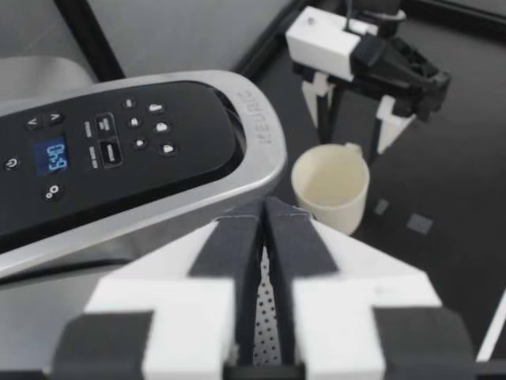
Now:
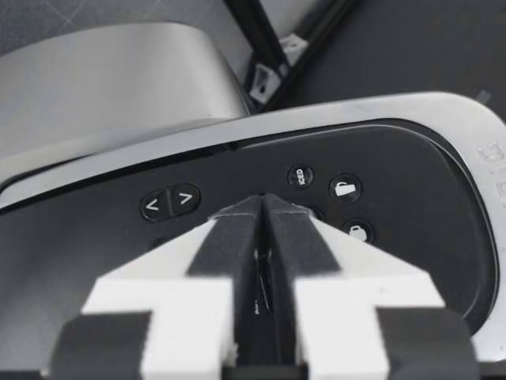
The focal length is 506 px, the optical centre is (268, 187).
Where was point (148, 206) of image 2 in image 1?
[29, 122]
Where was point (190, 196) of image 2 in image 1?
[58, 115]
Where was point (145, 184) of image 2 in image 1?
[29, 114]
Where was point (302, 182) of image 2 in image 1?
[130, 106]
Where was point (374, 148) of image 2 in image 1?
[176, 91]
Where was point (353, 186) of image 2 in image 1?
[161, 107]
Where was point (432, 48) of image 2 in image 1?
hidden
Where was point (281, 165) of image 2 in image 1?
[119, 100]
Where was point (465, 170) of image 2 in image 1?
[230, 103]
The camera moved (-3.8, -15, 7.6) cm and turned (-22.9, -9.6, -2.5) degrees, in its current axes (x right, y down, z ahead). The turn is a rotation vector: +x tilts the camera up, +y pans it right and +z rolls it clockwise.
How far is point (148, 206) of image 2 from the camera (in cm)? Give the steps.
Same point in image 1: (29, 122)
Lens distortion: small
With the camera's turn undone = (29, 122) rotated by (22.9, 9.6, 2.5) degrees = (108, -105)
Parallax in y = -105 - 206 = -311 px
Pixels from centre = -105 - 187 = -292 px
Depth = (focal length × move down - pixels from centre × move ahead) / parallax = (506 × (-15) - (-292) × 7.6) / (-311) = (-7590 - (-2219.2)) / (-311) = -5370.8 / (-311) = 17.3 cm
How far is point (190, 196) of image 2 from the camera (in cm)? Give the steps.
Same point in image 1: (58, 115)
Lens distortion: small
With the camera's turn undone = (58, 115) rotated by (22.9, 9.6, 2.5) degrees = (137, -115)
Parallax in y = -115 - 196 = -311 px
Pixels from centre = -115 - 187 = -302 px
Depth = (focal length × move down - pixels from centre × move ahead) / parallax = (506 × (-15) - (-302) × 7.6) / (-311) = (-7590 - (-2295.2)) / (-311) = -5294.8 / (-311) = 17.0 cm
